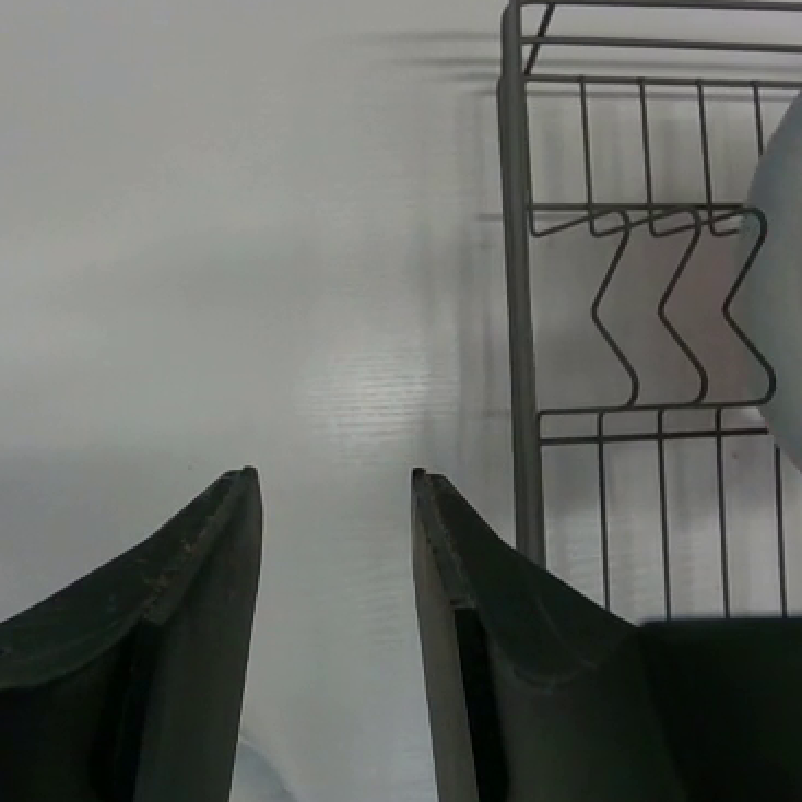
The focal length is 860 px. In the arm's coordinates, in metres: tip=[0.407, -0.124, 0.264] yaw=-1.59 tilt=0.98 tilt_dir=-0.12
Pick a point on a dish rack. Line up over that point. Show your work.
Dish rack: at (647, 92)
Spot straight below the gripper: (273, 477)
Offset right in the picture ~ 0.186 m
Offset up in the picture ~ 0.190 m
Picture right, in the arm's axes = (cos(yaw), sin(yaw)) = (cos(-1.59), sin(-1.59)) = (-0.019, -1.000)
Picture up, in the arm's axes = (-sin(yaw), cos(yaw)) = (1.000, -0.019)
Move = offset right * picture right + offset up * picture up = 0.186 * (-0.019, -1.000) + 0.190 * (1.000, -0.019) = (0.186, -0.190) m
Goal = tip + move = (0.407, -0.124) + (0.186, -0.190) = (0.593, -0.314) m
Distance to move = sqrt(0.186**2 + (-0.190)**2) = 0.266 m
Lined up before the move (within 0.02 m)? 0.266 >= 0.02, so no
